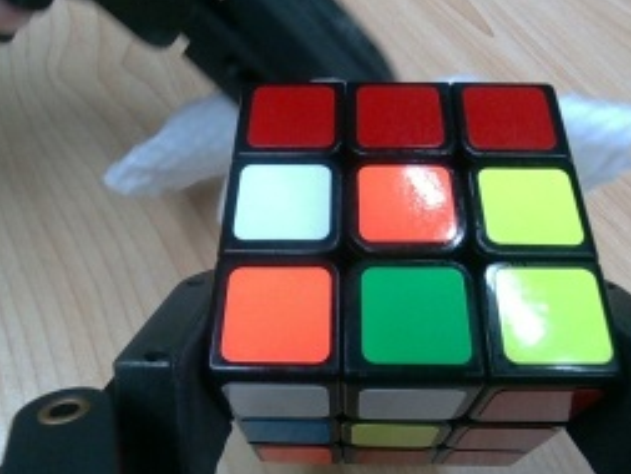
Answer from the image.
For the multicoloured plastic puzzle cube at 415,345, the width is 4.8 cm.
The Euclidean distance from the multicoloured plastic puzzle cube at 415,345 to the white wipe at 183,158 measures 8.8 cm.
